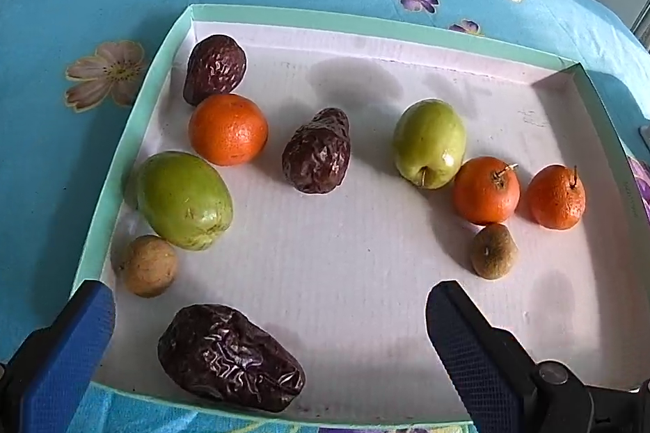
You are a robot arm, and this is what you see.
If I'm looking into the lens and want the small brown fruit at <491, 248> moved next to the green fruit at <182, 194>, do I move it to my left or right?
right
Assuming the lens faces north, is the small brown fruit at <491, 248> east or west of the green fruit at <182, 194>?
east
